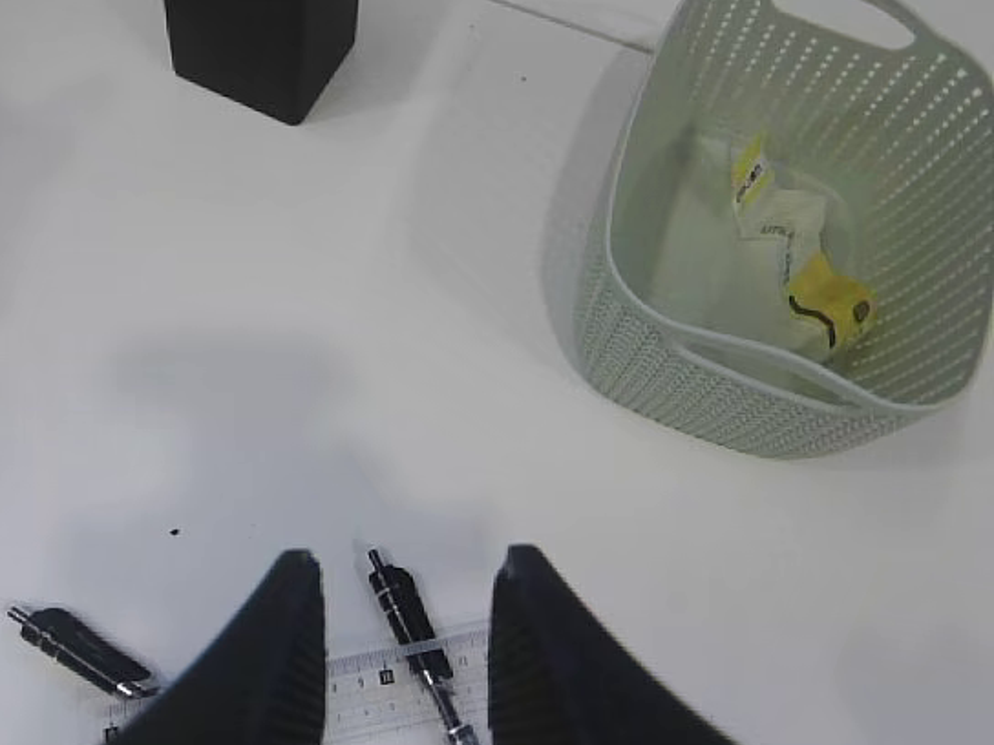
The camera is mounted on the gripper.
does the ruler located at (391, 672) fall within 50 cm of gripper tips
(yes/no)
yes
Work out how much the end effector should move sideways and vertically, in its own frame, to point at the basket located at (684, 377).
11.4 cm right and 6.9 cm down
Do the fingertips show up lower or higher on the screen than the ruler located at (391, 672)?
higher
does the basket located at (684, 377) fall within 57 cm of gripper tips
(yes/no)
yes
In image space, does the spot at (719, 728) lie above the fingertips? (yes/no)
no
